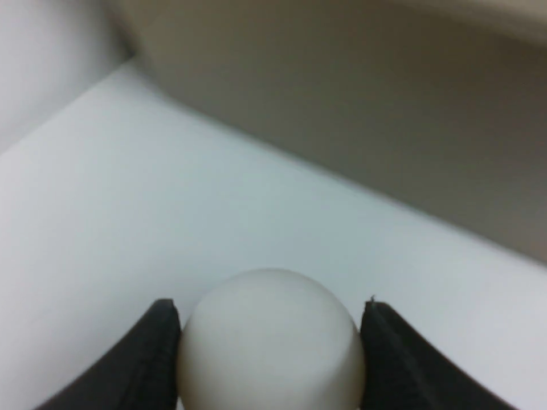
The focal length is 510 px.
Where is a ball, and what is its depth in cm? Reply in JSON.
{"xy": [270, 349], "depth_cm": 9.9}
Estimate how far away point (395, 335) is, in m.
0.097
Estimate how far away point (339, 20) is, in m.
0.119
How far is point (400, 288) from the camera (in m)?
0.150
